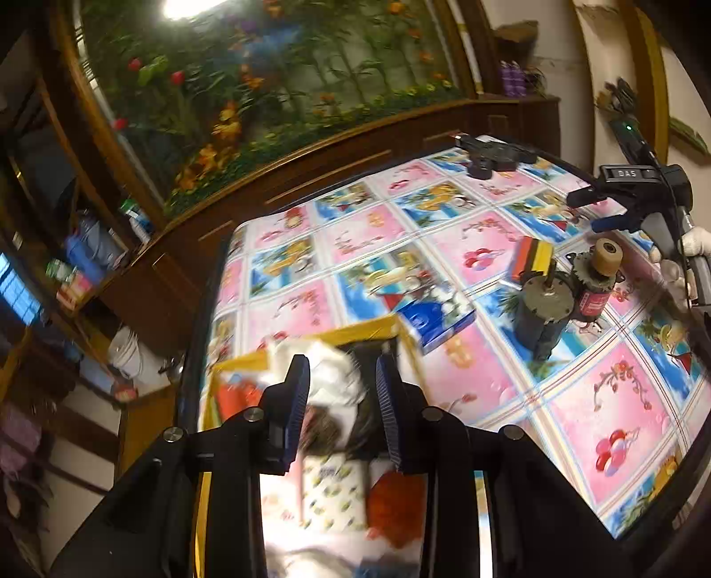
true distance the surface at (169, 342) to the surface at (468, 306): 1684mm.
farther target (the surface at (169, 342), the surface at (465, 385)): The surface at (169, 342).
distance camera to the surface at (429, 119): 1088mm.
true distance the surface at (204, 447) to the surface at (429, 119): 1425mm.
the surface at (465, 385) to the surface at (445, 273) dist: 151mm.
